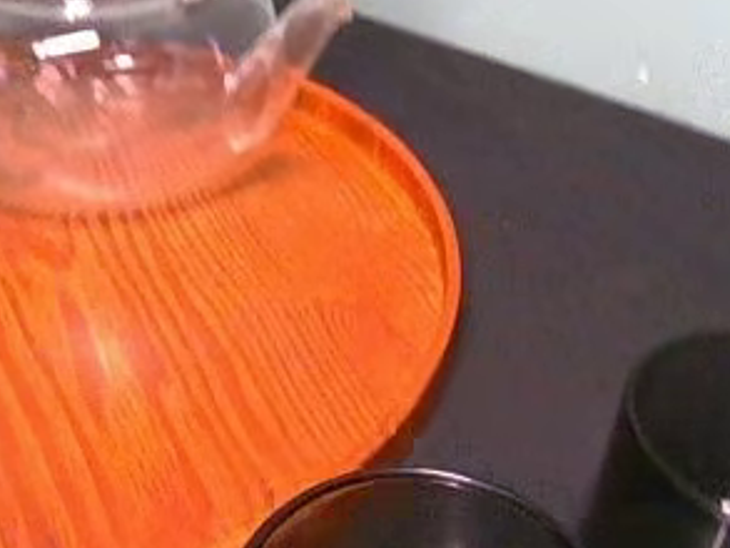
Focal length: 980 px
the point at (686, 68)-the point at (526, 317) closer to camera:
point at (526, 317)
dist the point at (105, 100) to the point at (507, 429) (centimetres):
17.2
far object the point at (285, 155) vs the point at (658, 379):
point at (285, 155)
